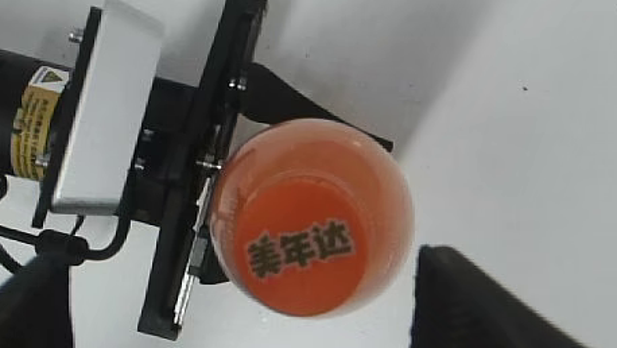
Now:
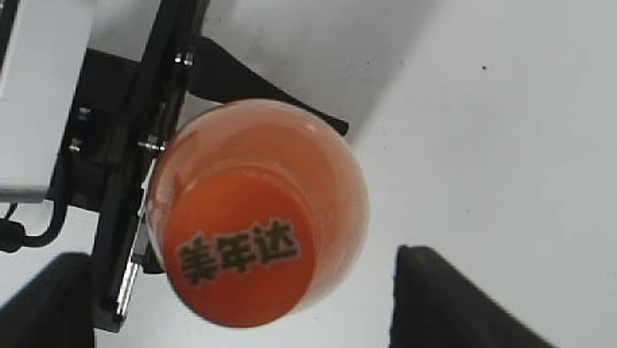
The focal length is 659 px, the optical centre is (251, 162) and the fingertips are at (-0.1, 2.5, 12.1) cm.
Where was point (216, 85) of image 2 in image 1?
[267, 107]
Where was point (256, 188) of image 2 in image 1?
[314, 193]
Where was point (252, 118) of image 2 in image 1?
[306, 135]
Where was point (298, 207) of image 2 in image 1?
[351, 209]
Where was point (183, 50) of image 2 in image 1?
[237, 75]
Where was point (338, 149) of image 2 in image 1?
[384, 162]
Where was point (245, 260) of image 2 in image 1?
[306, 255]
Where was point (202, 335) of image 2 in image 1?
out of view
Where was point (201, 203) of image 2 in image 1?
[265, 206]
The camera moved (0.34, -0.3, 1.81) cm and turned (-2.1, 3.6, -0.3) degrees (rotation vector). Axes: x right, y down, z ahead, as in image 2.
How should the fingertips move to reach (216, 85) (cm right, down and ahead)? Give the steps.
Match in image 1: (267, 107)
Lens distortion: small
With the camera's turn undone = (267, 107) rotated by (2.1, -3.6, 0.3) degrees = (226, 83)
Disparity in x = 226 − 216 = 10 px
Pixels from centre = 226 − 251 = -25 px
Depth = (focal length × move right − pixels from centre × move ahead) ÷ disparity = (659 × 0.34 − (-25) × 1.81) ÷ 10 = (224.06 − (-45.25)) ÷ 10 = 269.31 ÷ 10 = 26.9 cm
Right of the camera = (x − centre x) × depth ÷ focal length = (216 − 251) × 26.9 ÷ 659 = -1.4 cm
Down from the camera = (y − centre y) × depth ÷ focal length = (85 − 162) × 26.9 ÷ 659 = -3.1 cm
Offset = (right, down, depth) − fingertips = (-1.4, -3.1, 26.9) − (-0.1, 2.5, 12.1) = (-1.3, -5.6, 14.8) cm
Between the fingers? no
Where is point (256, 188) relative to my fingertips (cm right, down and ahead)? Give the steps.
Match in image 1: (314, 193)
Lens distortion: small
With the camera's turn undone = (314, 193) rotated by (2.1, -3.6, 0.3) degrees = (272, 169)
Disparity in y = 169 − 188 = -19 px
Pixels from centre = 169 − 162 = 7 px
Depth = (focal length × move down − pixels from centre × move ahead) ÷ disparity = (659 × (-0.3) − 7 × 1.81) ÷ (-19) = (-197.7 − 12.67) ÷ (-19) = -210.37 ÷ (-19) = 11.1 cm
Right of the camera = (x − centre x) × depth ÷ focal length = (256 − 251) × 11.1 ÷ 659 = 0.1 cm
Down from the camera = (y − centre y) × depth ÷ focal length = (188 − 162) × 11.1 ÷ 659 = 0.4 cm
Offset = (right, down, depth) − fingertips = (0.1, 0.4, 11.1) − (-0.1, 2.5, 12.1) = (0.2, -2.1, -1.0) cm
Between the fingers? no
